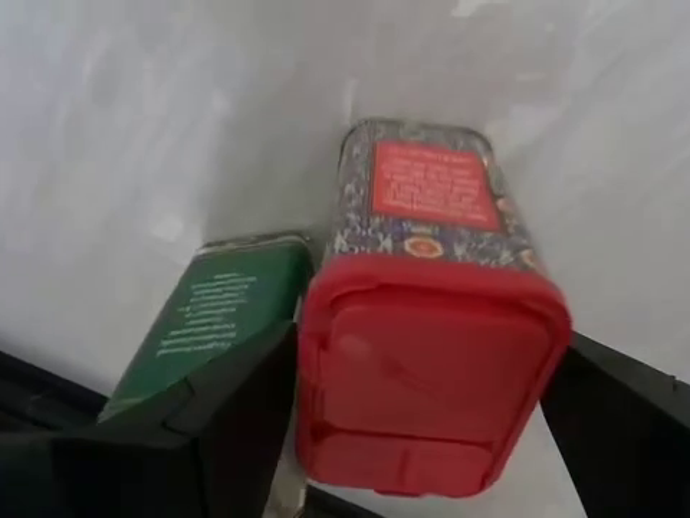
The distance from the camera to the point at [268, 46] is 5.3 inches.
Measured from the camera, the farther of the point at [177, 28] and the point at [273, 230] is the point at [273, 230].
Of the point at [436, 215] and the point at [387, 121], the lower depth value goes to the point at [436, 215].
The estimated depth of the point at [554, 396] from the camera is 3.6 inches.
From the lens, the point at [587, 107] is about 5.3 inches away.
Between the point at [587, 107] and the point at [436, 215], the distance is 3.1 inches.
